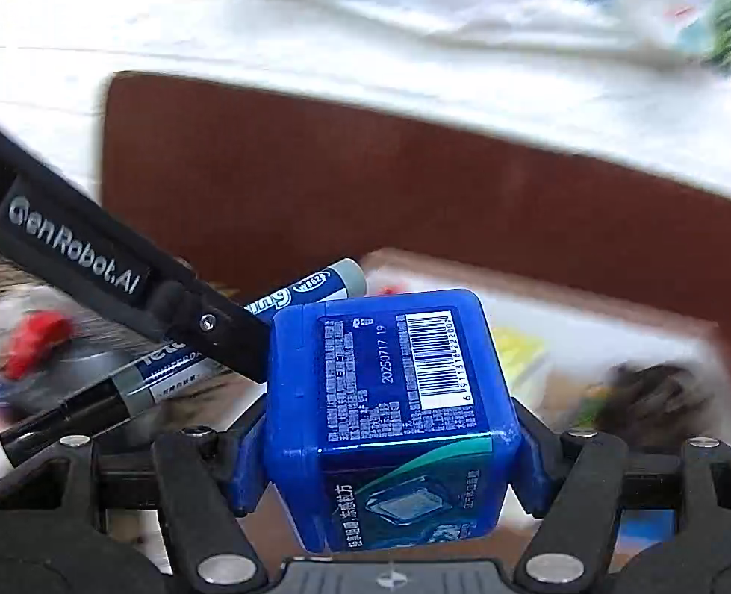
Range to the blue cube-shaped box @ column 388, row 407 (millimeters)? Just the number. 108
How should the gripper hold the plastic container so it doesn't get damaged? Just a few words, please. Firmly by its sides, without crushing
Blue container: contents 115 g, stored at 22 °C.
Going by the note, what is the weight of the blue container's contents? 115 g
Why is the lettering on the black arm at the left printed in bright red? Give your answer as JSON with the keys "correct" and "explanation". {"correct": false, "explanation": "The lettering on the black arm is white or pale grey, not red."}
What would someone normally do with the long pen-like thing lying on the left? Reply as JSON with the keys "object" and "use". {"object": "marker pen", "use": "writing on a whiteboard"}
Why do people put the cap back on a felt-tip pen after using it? Putting the cap back on keeps the ink in the tip from drying out.
